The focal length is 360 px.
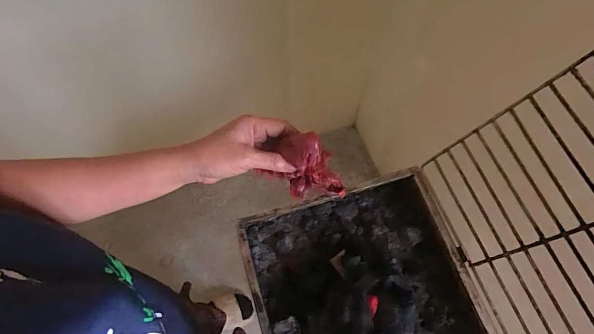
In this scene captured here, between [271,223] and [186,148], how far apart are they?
281 millimetres

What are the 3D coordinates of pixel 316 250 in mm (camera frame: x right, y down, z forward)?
(32, 135, 584)

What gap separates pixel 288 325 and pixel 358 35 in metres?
0.717

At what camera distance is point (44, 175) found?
353mm

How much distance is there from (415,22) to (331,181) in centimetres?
63.7

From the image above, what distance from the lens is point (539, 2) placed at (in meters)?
0.769

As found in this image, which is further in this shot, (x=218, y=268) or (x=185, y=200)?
(x=185, y=200)

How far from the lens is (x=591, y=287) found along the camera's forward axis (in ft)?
1.505

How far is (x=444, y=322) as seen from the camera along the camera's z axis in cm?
54.0

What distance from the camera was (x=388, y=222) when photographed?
607 millimetres

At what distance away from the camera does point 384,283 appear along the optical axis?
0.486m

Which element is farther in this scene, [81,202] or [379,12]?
[379,12]

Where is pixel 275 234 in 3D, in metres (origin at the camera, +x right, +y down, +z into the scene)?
(-0.036, 0.113, 0.608)

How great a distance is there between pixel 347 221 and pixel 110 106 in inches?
33.00

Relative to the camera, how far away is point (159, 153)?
14.45 inches

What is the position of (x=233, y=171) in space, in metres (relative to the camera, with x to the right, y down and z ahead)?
(-0.065, 0.005, 0.369)

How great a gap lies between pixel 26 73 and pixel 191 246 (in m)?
0.797

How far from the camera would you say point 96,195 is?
0.358 meters

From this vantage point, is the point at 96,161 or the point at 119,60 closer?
the point at 96,161

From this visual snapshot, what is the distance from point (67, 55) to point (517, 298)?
1091 mm

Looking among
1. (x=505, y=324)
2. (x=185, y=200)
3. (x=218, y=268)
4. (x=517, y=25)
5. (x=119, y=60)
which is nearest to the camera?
(x=505, y=324)

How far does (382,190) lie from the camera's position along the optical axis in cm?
64.6

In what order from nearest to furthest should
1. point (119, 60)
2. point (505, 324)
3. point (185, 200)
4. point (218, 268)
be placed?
point (505, 324) < point (119, 60) < point (218, 268) < point (185, 200)
